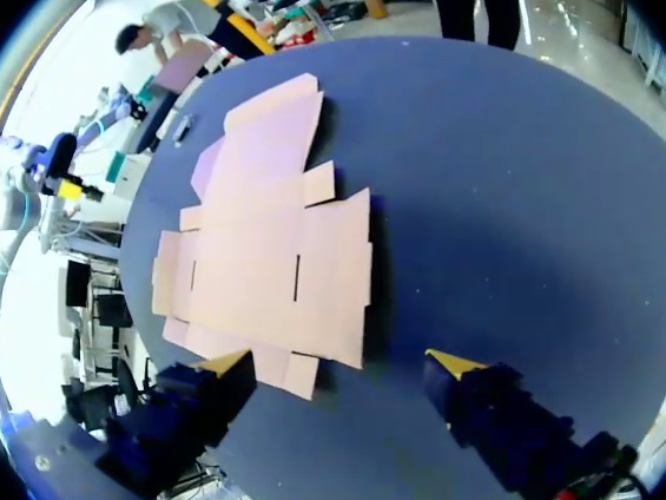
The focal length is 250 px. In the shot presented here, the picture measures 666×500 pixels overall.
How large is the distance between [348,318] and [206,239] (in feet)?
0.793

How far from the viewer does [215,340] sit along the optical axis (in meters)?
0.271

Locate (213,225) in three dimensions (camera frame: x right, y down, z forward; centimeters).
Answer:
(-16.6, -3.5, 31.7)

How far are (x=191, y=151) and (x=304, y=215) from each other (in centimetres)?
38.2

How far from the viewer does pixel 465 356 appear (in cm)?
15.0

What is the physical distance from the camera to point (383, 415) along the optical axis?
165mm

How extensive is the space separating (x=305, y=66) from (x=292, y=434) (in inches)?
20.00

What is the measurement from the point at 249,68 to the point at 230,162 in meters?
0.308

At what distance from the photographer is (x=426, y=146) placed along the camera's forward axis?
203 millimetres

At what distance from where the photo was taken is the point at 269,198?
10.76 inches

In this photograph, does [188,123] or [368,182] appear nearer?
[368,182]

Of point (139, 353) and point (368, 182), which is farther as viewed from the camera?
point (139, 353)

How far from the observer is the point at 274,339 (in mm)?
228

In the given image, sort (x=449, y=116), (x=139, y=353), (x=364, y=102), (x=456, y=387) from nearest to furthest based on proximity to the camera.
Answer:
(x=456, y=387), (x=449, y=116), (x=364, y=102), (x=139, y=353)

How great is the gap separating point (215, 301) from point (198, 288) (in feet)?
0.155

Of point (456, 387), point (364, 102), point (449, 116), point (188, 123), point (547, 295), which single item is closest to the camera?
point (456, 387)

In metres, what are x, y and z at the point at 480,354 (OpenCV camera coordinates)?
(0.108, 0.075, 0.145)

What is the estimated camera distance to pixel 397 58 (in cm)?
24.5

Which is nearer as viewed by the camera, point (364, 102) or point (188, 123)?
point (364, 102)

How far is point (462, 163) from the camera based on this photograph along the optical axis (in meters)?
0.184

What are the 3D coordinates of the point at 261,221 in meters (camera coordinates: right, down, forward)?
(-0.082, -0.033, 0.271)

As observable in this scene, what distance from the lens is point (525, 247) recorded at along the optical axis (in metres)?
0.147

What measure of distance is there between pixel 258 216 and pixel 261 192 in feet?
0.101
